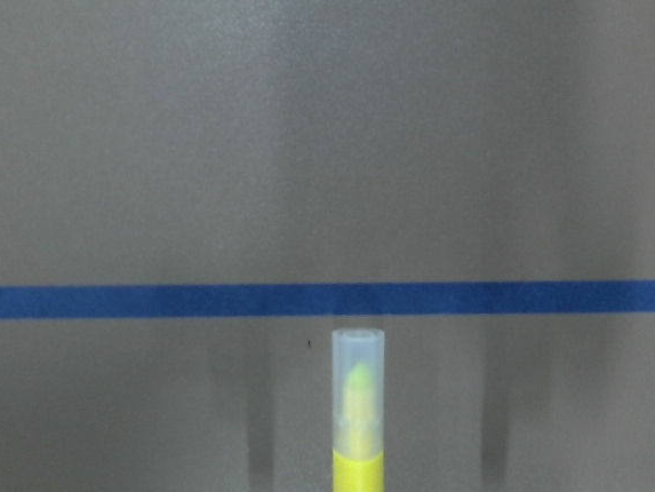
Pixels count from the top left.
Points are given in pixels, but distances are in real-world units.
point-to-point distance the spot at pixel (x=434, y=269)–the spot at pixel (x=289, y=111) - 6.5cm
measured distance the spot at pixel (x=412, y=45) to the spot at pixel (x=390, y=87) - 1.4cm
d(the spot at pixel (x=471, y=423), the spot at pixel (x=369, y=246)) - 6.5cm
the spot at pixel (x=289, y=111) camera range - 15.9cm
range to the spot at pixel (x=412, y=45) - 15.8cm
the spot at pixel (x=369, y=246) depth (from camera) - 16.2cm
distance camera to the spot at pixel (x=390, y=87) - 15.9cm
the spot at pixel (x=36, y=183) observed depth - 16.0cm
